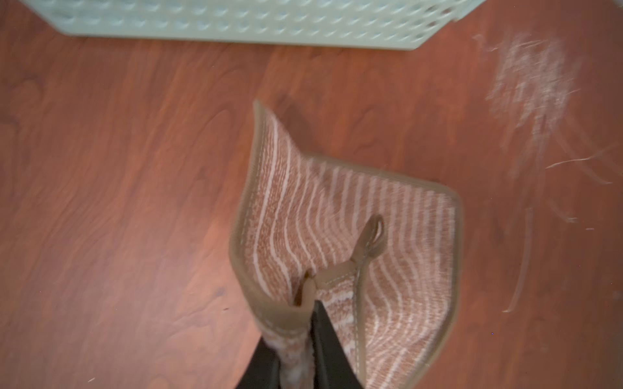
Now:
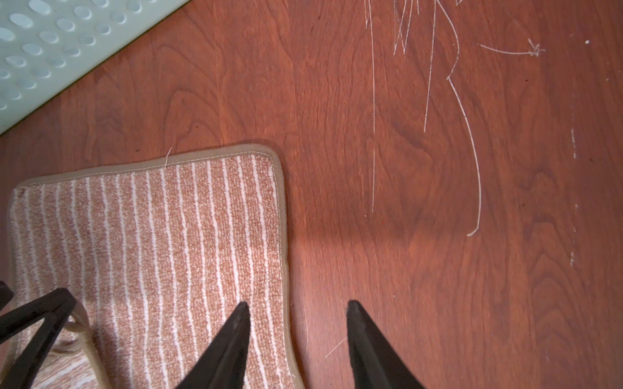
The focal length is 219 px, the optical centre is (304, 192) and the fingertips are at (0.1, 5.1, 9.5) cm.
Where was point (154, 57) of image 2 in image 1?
[366, 71]
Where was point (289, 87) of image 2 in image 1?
[446, 158]
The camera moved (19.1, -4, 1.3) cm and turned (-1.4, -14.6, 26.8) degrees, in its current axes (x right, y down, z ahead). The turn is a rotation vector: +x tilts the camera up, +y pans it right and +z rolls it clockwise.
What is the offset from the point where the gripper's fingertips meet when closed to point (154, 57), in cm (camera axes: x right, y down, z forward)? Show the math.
Match in image 1: (366, 71)
Lens distortion: small
Corrected for the turn = (366, 71) rotated by (1.4, 14.6, -26.8) degrees = (360, 25)
Disparity in x = 360 - 154 = 206 px
Pixels from centre = 360 - 304 = 56 px
Depth = (focal length * move right - pixels from centre * move ahead) / disparity = (219 * 19.1 - 56 * 1.3) / 206 = (4182.9 - 72.8) / 206 = 4110.1 / 206 = 20.0 cm
Right of the camera: about -13.7 cm
Down from the camera: about -11.6 cm
Offset = (right, down, depth) - fingertips = (-13.7, -11.6, 20.0) - (0.1, 5.1, 9.5) = (-13.8, -16.7, 10.5) cm
Between the fingers? no
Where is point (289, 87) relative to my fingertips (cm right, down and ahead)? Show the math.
Match in image 1: (446, 158)
Lens distortion: small
Corrected for the turn = (446, 158) rotated by (1.4, 14.6, -26.8) degrees = (500, 55)
Disparity in x = 500 - 289 = 211 px
Pixels from centre = 500 - 304 = 196 px
Depth = (focal length * move right - pixels from centre * move ahead) / disparity = (219 * 19.1 - 196 * 1.3) / 211 = (4182.9 - 254.8) / 211 = 3928.1 / 211 = 18.6 cm
Right of the camera: about -1.2 cm
Down from the camera: about -8.4 cm
Offset = (right, down, depth) - fingertips = (-1.2, -8.4, 18.6) - (0.1, 5.1, 9.5) = (-1.3, -13.5, 9.1) cm
Between the fingers? no
